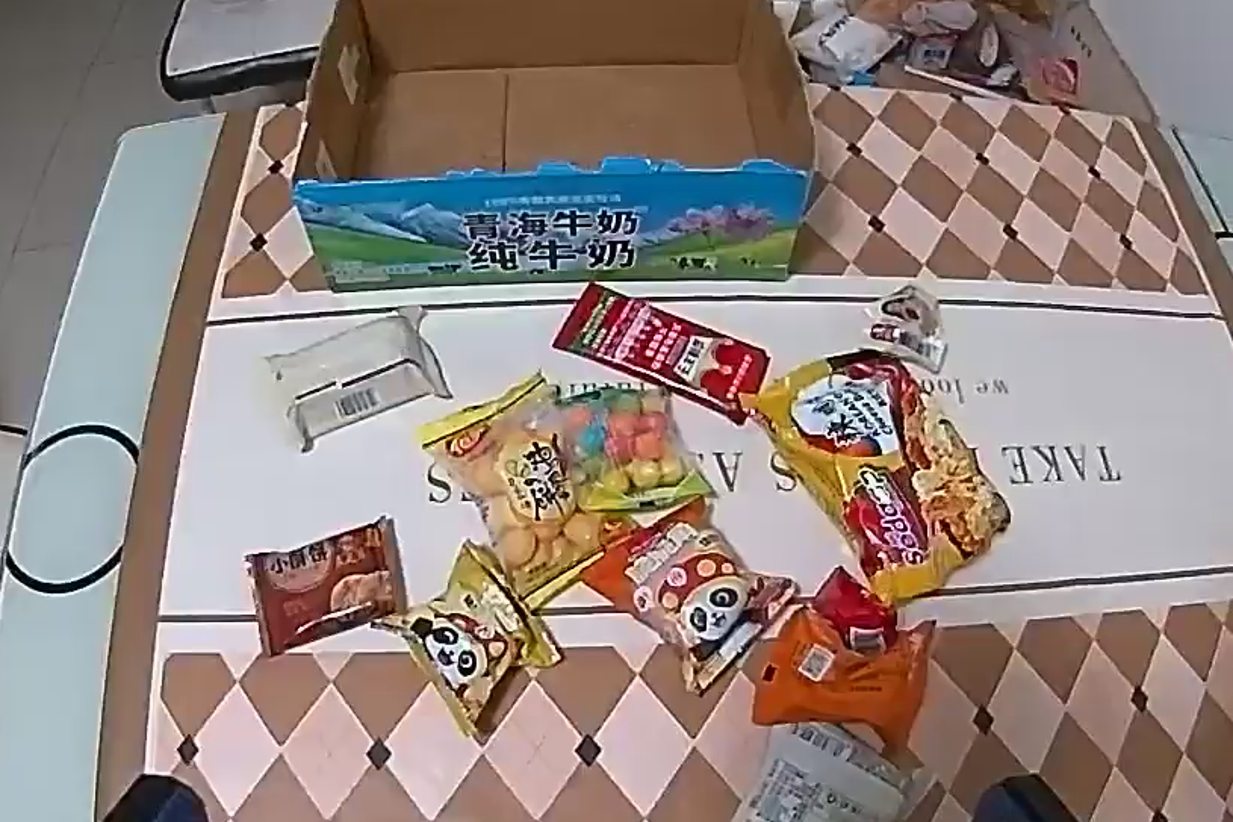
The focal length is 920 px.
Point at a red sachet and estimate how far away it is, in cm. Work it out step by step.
Position in the image: (657, 345)
Endpoints: (569, 311), (760, 390)
Size in the image = √((760 − 569)² + (390 − 311)²) = 207 px
True size ≈ 14.0 cm
Depth = focal length × true size ÷ size in the image = 920 × 14.0 ÷ 207 = 62.2 cm
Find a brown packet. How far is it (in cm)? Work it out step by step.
Position in the image: (324, 588)
Endpoints: (314, 542), (338, 632)
Size in the image = √((338 − 314)² + (632 − 542)²) = 93 px
True size ≈ 5.8 cm
Depth = focal length × true size ÷ size in the image = 920 × 5.8 ÷ 93 = 57.4 cm
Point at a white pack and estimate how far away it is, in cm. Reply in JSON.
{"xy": [354, 383], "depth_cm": 59.6}
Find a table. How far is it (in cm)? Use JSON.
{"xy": [97, 330], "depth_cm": 62.3}
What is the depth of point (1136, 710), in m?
0.514
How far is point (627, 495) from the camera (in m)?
0.563
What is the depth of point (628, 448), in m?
0.577
